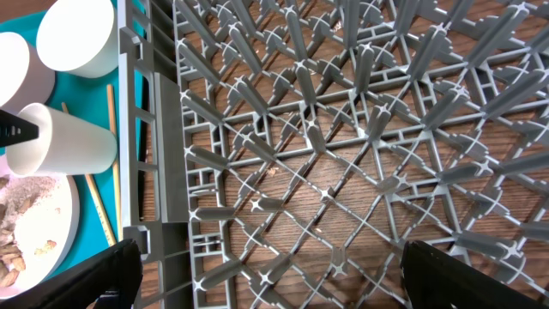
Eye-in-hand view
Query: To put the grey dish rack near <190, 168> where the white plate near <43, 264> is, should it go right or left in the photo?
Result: left
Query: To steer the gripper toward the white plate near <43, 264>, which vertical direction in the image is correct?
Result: down
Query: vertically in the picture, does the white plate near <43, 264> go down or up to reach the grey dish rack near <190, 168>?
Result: up
